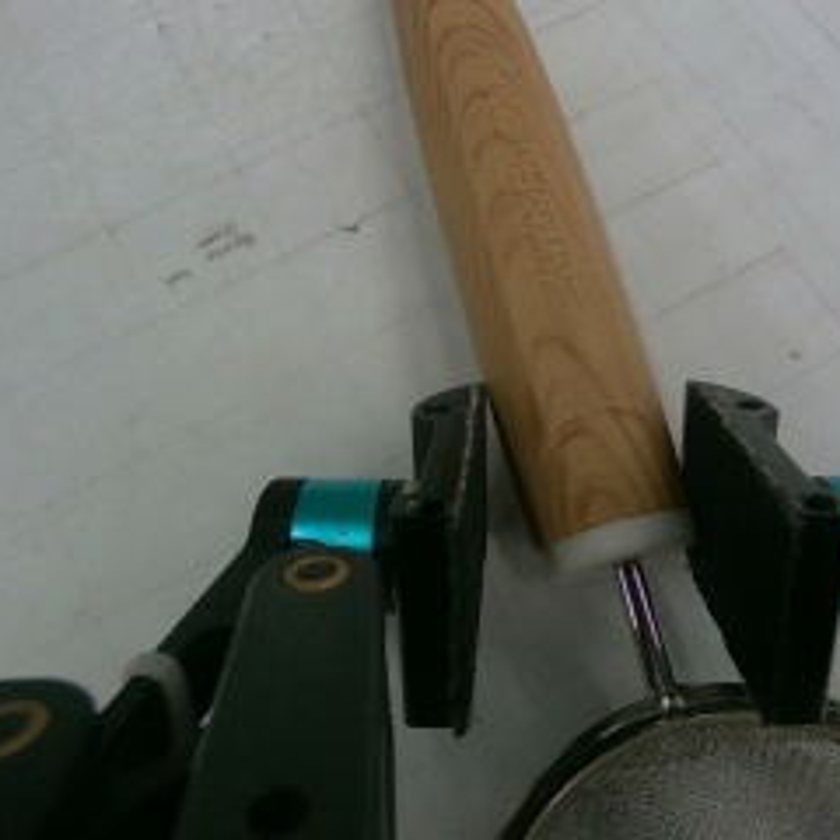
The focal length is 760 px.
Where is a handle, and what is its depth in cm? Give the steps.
Position in the image: (537, 225)
Edge pixels: (462, 295), (610, 251)
Apparent size = √((610 - 462)² + (295 - 251)²) = 154 px
True size ≈ 2.2 cm
Distance from the camera = focal length · true size / apparent size = 760 · 2.2 / 154 = 10.9 cm
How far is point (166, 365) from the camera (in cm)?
11.6
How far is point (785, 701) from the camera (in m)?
0.072
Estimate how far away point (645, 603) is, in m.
0.096
